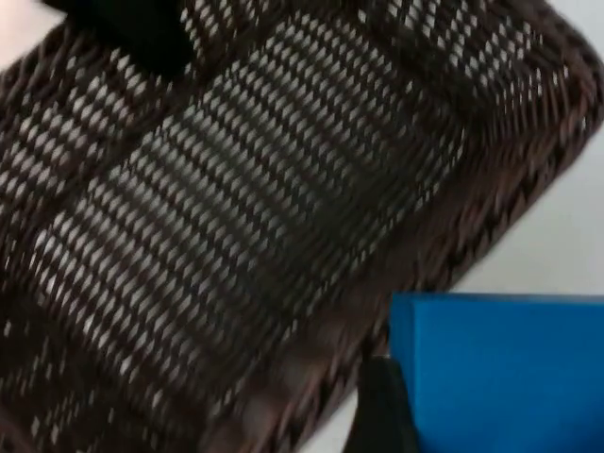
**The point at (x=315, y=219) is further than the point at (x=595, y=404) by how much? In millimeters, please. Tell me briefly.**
Around 292 millimeters, I think.

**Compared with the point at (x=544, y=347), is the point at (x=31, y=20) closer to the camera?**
No

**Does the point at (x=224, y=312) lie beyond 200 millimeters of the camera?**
Yes

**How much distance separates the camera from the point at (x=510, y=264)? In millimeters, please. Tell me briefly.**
That's 380 millimeters.

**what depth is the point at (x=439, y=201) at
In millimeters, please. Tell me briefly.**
Roughly 374 millimeters from the viewpoint.

